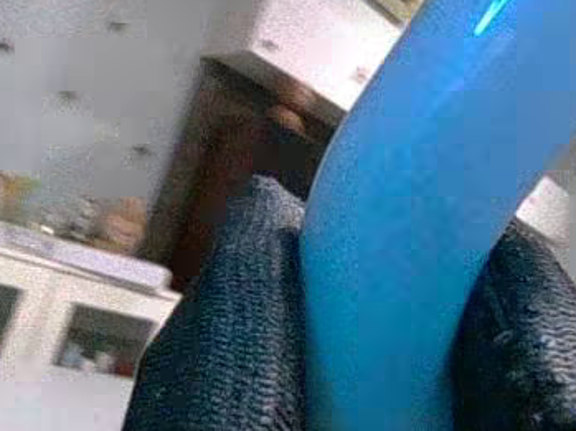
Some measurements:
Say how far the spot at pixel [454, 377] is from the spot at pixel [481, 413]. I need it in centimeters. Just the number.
0.8
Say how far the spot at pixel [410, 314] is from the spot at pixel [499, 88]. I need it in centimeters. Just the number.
2.6
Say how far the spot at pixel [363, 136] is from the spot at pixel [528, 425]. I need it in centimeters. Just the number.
3.3
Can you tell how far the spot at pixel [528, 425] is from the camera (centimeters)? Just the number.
6.2
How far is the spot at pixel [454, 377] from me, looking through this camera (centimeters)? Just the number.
7.7
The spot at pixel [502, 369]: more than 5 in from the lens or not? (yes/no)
no
